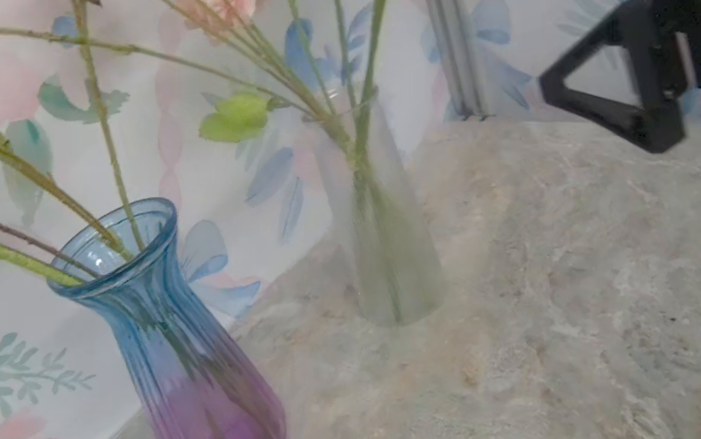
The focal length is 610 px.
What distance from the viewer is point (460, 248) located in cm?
64.8

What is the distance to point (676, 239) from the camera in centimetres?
55.9

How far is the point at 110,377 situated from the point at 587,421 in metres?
0.453

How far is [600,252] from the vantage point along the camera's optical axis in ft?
1.889

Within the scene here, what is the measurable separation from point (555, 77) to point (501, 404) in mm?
238

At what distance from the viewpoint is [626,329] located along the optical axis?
1.625 feet

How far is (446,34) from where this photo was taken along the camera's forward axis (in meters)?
0.903

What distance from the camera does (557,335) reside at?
513 mm

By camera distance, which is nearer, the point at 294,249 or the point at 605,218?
the point at 605,218

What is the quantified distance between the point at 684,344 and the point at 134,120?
513mm

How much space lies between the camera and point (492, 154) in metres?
0.780

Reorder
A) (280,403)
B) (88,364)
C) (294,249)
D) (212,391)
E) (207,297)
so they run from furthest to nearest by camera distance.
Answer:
(294,249), (207,297), (88,364), (280,403), (212,391)

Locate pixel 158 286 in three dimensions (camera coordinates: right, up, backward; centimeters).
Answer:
(-13.2, -4.3, -40.0)

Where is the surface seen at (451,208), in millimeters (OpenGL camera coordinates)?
(109, 9, -718)

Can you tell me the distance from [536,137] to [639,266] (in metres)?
0.262

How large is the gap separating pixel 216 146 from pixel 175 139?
2.03 inches

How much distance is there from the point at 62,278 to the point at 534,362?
0.360 m

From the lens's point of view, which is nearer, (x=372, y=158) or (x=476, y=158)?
(x=372, y=158)

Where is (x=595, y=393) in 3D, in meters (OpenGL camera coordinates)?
(0.173, -0.119, -0.456)

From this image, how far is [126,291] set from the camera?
1.249 feet

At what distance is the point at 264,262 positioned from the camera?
29.11 inches

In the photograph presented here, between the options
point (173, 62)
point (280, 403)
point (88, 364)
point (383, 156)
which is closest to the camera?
point (280, 403)

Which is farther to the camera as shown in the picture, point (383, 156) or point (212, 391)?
point (383, 156)
